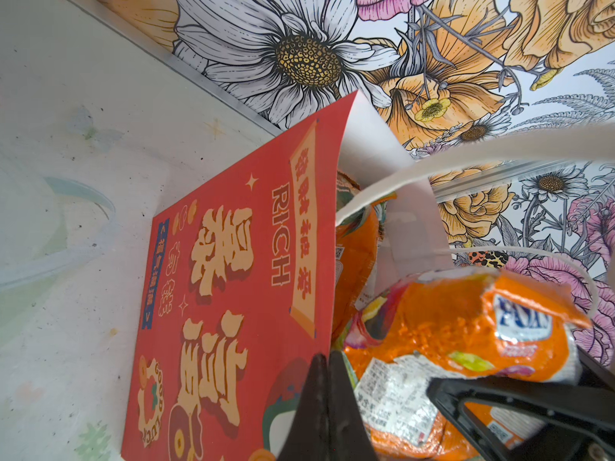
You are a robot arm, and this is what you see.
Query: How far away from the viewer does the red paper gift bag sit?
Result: 146 mm.
